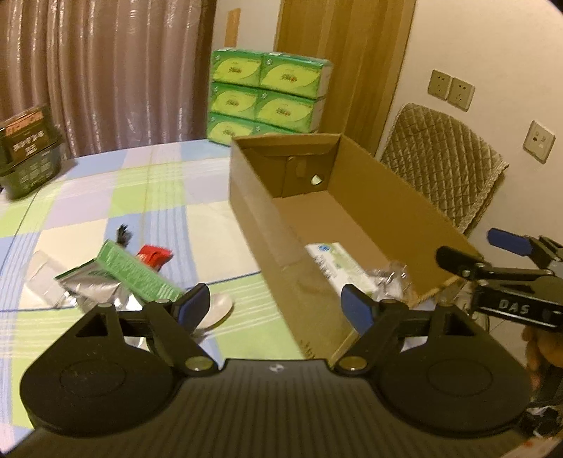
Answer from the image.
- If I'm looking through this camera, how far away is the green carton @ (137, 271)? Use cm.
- 24.9 centimeters
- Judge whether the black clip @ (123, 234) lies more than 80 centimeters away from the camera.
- no
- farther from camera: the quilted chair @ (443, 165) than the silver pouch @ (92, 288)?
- yes
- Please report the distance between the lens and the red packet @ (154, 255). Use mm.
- 330 millimeters
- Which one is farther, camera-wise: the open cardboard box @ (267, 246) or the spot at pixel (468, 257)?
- the open cardboard box @ (267, 246)
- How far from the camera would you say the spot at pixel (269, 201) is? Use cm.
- 27.1 centimeters
